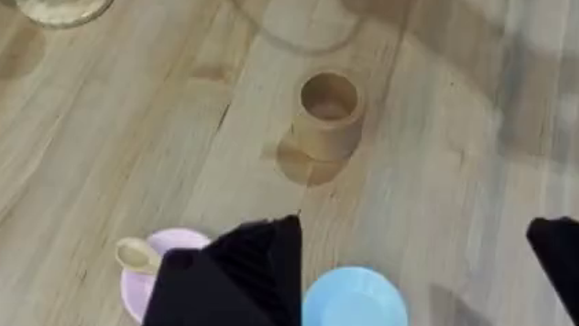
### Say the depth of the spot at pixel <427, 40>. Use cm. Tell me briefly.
47.7 centimetres.

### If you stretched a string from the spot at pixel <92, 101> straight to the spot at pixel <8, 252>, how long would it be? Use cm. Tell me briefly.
About 14.8 centimetres, straight-line.

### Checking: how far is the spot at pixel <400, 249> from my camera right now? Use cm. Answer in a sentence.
The spot at pixel <400, 249> sits about 38.9 centimetres away.

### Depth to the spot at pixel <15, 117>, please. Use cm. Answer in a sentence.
Its depth is about 45.7 centimetres.

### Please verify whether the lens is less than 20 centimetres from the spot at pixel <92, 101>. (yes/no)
No

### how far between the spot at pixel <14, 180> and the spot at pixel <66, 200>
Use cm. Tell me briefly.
5.1 centimetres

